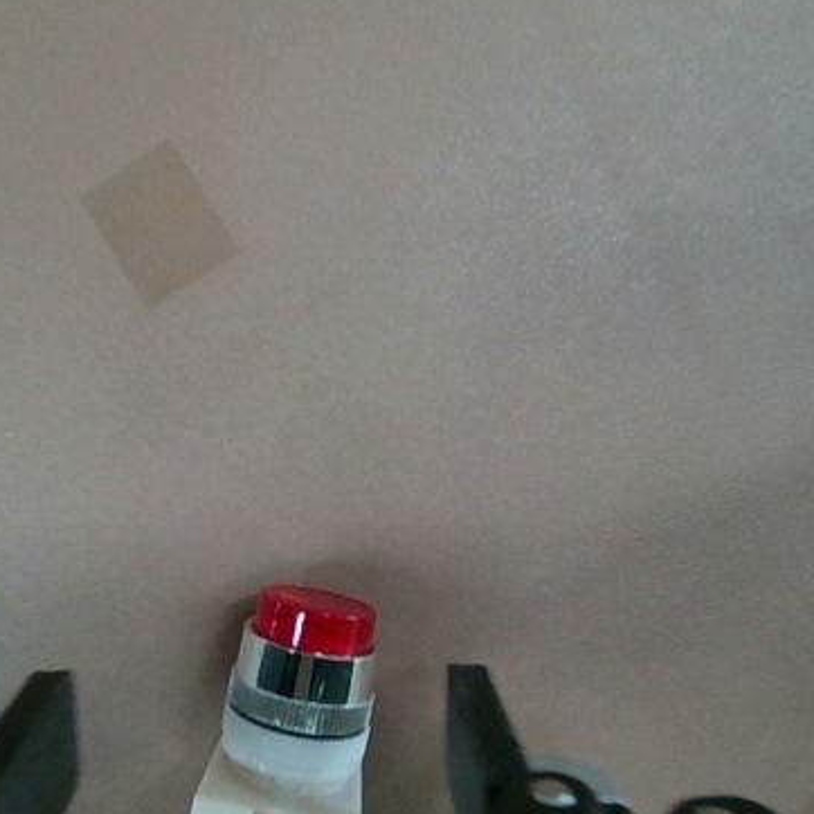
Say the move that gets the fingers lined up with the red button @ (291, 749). Right 0.006 m, down 0.004 m.
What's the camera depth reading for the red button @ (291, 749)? 0.156 m.
